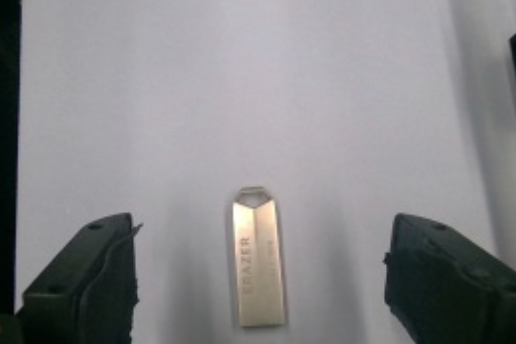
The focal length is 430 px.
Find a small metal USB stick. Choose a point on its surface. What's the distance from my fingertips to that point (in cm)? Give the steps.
Where the fingertips would meet: pixel (260, 239), depth ≈ 11.2 cm
Small metal USB stick: pixel (259, 257), depth ≈ 12.0 cm
Ahead = object depth − fingertip depth = 12.0 − 11.2 = 0.8 cm
Right of the fingertips ≈ 0.0 cm
Down from the fingertips ≈ 0.5 cm
Distance = √(ahead² + right² + down²) = √(0.8² + 0.0² + 0.5²) = 0.9 cm
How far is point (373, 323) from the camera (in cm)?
11.6
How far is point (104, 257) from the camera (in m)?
0.084
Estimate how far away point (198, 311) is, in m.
0.119
